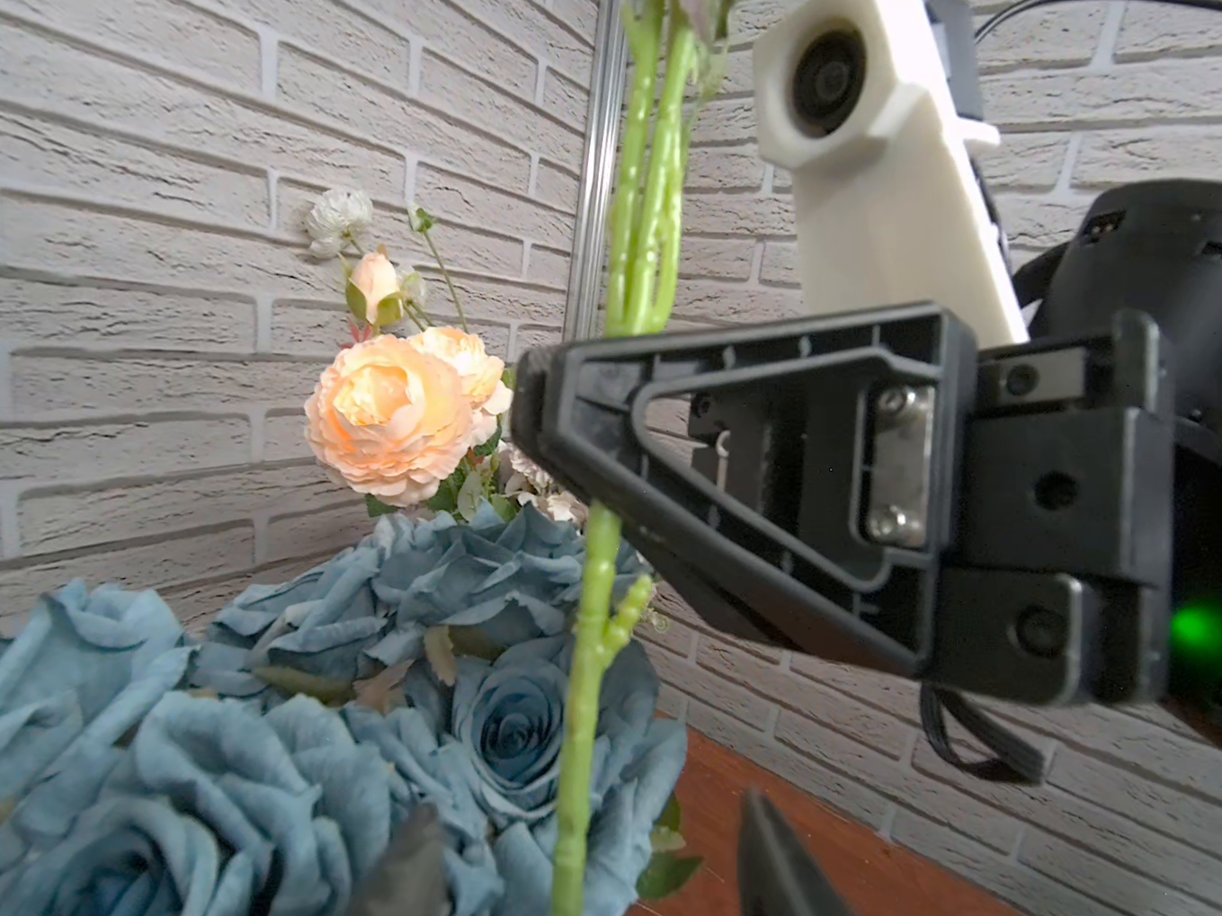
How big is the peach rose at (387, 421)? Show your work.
Physical span ≈ 7.2 cm
Endpoints: (342, 477), (440, 358)
Apparent span = √((440 − 342)² + (477 − 358)²) = 154 px
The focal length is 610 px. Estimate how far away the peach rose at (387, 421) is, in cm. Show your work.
Depth = focal length × physical span ÷ apparent span = 610 × 7.2 ÷ 154 = 28.5 cm
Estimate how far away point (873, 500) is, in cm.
11.3
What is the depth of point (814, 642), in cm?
10.9
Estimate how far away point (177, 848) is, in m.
0.099
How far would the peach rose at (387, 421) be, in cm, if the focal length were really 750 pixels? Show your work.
Depth = focal length × physical span ÷ apparent span = 750 × 7.2 ÷ 154 = 35.1 cm
